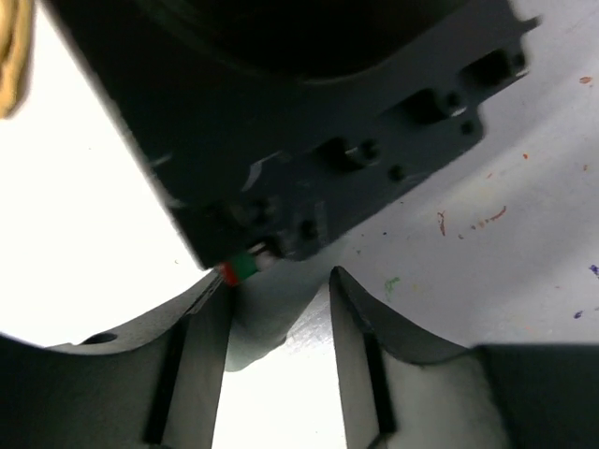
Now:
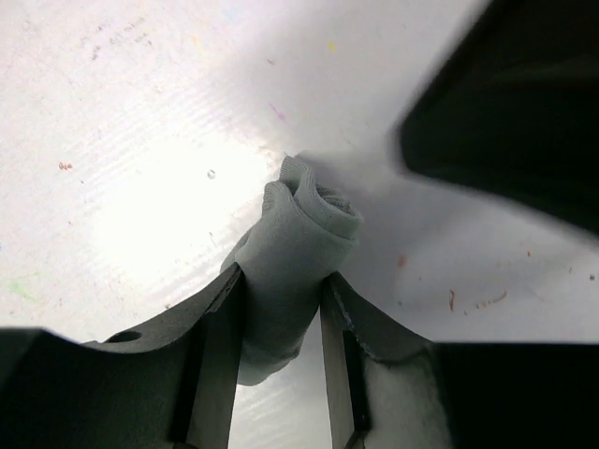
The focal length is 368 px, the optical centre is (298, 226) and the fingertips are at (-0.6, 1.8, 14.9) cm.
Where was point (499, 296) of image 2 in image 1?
[498, 213]
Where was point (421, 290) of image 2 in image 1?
[406, 216]
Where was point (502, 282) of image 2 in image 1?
[498, 195]
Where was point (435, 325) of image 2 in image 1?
[427, 253]
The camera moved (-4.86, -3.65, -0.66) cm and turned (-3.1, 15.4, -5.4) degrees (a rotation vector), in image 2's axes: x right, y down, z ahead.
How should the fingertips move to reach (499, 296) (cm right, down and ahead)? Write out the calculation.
In image 1: (498, 213)
Lens distortion: small
Corrected for the turn = (498, 213) rotated by (3.1, -15.4, 5.4) degrees = (385, 208)
Disparity in x = 385 - 499 = -114 px
Pixels from centre = 385 - 298 = 87 px
Depth = (focal length * move right - pixels from centre * move ahead) / disparity = (368 * (-4.86) - 87 * (-0.66)) / (-114) = (-1788.48 - (-57.42)) / (-114) = -1731.06 / (-114) = 15.2 cm
Right of the camera = (x - centre x) * depth / focal length = (499 - 298) * 15.2 / 368 = 8.3 cm
Down from the camera = (y - centre y) * depth / focal length = (296 - 226) * 15.2 / 368 = 2.9 cm
Offset = (right, down, depth) - fingertips = (8.3, 2.9, 15.2) - (-0.6, 1.8, 14.9) = (8.9, 1.1, 0.3) cm
Is that point where the fingertips would close? no
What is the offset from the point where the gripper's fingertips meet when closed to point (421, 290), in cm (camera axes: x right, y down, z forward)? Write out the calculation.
In image 1: (406, 216)
Lens distortion: small
Corrected for the turn = (406, 216) rotated by (3.1, -15.4, 5.4) degrees = (306, 202)
Disparity in x = 306 - 421 = -115 px
Pixels from centre = 306 - 298 = 8 px
Depth = (focal length * move right - pixels from centre * move ahead) / disparity = (368 * (-4.86) - 8 * (-0.66)) / (-115) = (-1788.48 - (-5.28)) / (-115) = -1783.2 / (-115) = 15.5 cm
Right of the camera = (x - centre x) * depth / focal length = (421 - 298) * 15.5 / 368 = 5.2 cm
Down from the camera = (y - centre y) * depth / focal length = (290 - 226) * 15.5 / 368 = 2.7 cm
Offset = (right, down, depth) - fingertips = (5.2, 2.7, 15.5) - (-0.6, 1.8, 14.9) = (5.8, 0.9, 0.6) cm
Is that point where the fingertips would close? no
